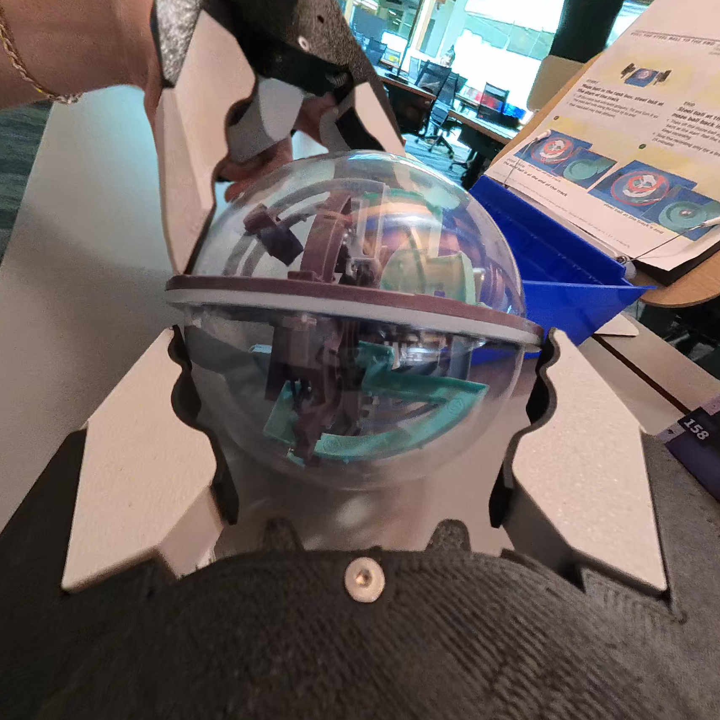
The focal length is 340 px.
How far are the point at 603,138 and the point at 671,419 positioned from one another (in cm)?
34.5

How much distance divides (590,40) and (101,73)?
2.107 metres

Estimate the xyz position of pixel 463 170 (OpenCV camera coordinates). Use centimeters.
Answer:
(151.3, -277.7, 479.0)

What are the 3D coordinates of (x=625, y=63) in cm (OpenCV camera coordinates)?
(34.0, -37.8, 40.9)

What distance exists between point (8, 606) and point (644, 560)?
98 mm

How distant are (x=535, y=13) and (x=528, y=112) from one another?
6.735ft

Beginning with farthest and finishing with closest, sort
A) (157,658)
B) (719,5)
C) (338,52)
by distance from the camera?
(719,5), (338,52), (157,658)

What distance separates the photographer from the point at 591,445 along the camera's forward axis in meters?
0.076

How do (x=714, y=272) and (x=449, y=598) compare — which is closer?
(x=449, y=598)

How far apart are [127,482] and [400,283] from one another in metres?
0.087

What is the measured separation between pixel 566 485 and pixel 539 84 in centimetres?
234.5

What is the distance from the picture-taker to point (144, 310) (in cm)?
24.2

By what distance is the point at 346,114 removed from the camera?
177 millimetres

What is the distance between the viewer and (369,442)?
0.116m

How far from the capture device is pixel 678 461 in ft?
1.021

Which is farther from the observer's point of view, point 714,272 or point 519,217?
point 519,217

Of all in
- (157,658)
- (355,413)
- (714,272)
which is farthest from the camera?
(714,272)

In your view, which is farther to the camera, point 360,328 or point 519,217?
point 519,217

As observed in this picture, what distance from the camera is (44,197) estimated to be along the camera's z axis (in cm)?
29.6

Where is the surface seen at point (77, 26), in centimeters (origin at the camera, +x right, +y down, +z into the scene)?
(-15.5, -18.3, 17.9)

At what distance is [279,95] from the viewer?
169 mm

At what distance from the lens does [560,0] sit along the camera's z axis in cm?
467.0

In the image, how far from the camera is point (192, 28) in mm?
121
